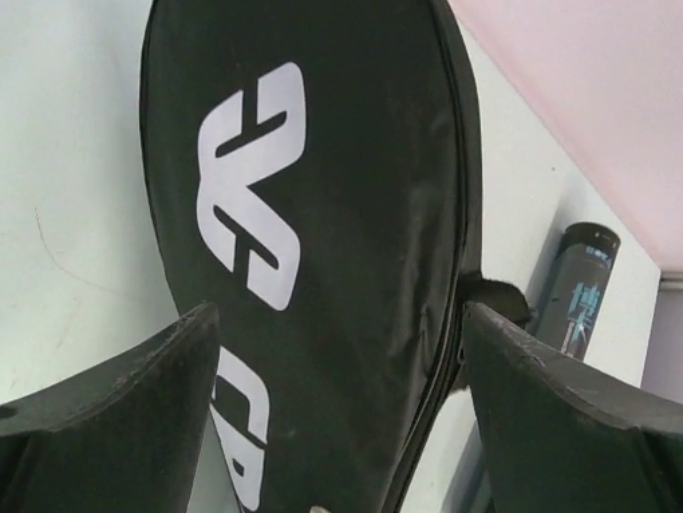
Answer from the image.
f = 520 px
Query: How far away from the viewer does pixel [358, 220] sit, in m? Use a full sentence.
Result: Pixel [358, 220] appears at a camera distance of 0.219 m.
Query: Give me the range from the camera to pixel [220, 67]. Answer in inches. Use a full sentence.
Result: The camera sees pixel [220, 67] at a depth of 9.7 in.
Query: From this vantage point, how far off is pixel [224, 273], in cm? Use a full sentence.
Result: The distance between the lens and pixel [224, 273] is 26.2 cm.
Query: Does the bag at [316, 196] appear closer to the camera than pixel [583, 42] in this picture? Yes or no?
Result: Yes
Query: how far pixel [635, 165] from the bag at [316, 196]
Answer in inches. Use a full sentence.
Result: The distance separating pixel [635, 165] and the bag at [316, 196] is roughly 24.0 in.
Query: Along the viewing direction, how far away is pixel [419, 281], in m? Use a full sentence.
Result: Relative to the camera, pixel [419, 281] sits at a depth of 0.207 m.
